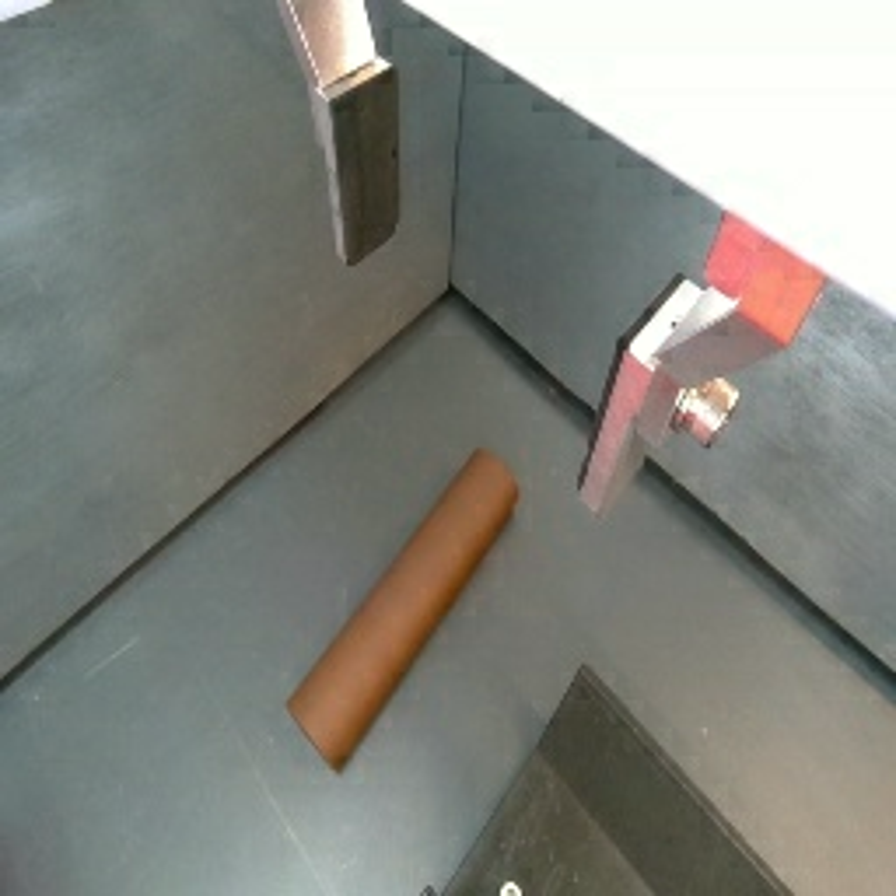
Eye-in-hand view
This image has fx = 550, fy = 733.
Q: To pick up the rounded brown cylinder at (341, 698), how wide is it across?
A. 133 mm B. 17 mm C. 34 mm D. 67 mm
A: C. 34 mm
